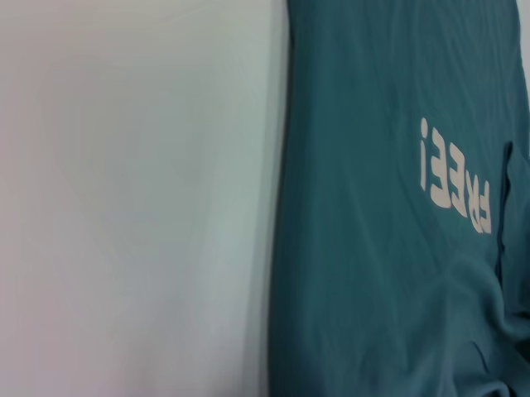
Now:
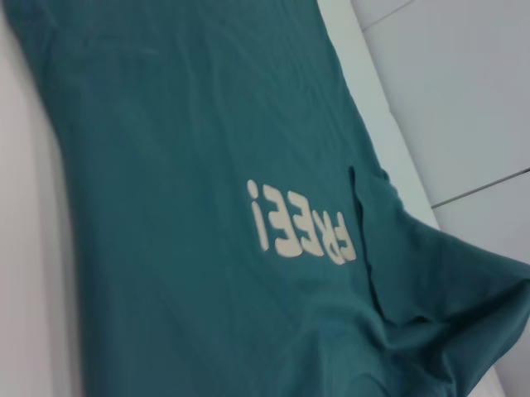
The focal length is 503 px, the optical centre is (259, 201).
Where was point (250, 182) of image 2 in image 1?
[423, 120]
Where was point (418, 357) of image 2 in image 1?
[524, 348]
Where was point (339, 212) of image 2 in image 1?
[486, 182]
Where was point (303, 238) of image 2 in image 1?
[453, 194]
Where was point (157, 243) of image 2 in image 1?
[346, 145]
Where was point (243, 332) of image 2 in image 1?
[392, 256]
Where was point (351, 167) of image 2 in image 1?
[510, 143]
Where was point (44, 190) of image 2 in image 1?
[274, 61]
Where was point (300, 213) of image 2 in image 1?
[455, 169]
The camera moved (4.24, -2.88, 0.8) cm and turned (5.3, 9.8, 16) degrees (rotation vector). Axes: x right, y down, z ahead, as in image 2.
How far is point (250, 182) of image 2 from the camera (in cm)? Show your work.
Same point in image 1: (423, 120)
Lens distortion: small
With the camera's turn undone = (423, 120) rotated by (-5.3, -9.8, -16) degrees = (311, 140)
Shift in x = 311 - 250 = 61 px
Pixels from centre = 311 - 259 = 52 px
Depth = (focal length * move right - pixels from centre * move ahead) / shift = (503 * 4.24 - 52 * 0.8) / 61 = (2132.72 - 41.6) / 61 = 2091.12 / 61 = 34.3 cm
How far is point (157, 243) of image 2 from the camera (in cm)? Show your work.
Same point in image 1: (346, 145)
Lens distortion: small
With the camera's turn undone = (346, 145) rotated by (-5.3, -9.8, -16) degrees = (248, 182)
Shift in x = 248 - 157 = 91 px
Pixels from centre = 248 - 259 = -11 px
Depth = (focal length * move right - pixels from centre * move ahead) / shift = (503 * 4.24 - (-11) * 0.8) / 91 = (2132.72 - (-8.8)) / 91 = 2141.52 / 91 = 23.5 cm
